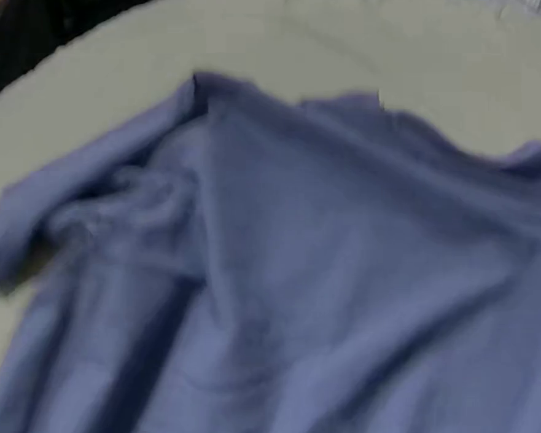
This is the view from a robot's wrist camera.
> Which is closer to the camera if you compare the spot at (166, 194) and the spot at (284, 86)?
the spot at (166, 194)
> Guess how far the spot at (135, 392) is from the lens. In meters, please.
around 0.138 m
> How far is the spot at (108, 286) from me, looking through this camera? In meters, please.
around 0.178 m
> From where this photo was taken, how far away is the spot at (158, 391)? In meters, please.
around 0.136 m
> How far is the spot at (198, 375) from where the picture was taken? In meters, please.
around 0.138 m
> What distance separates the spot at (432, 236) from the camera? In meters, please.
around 0.171 m
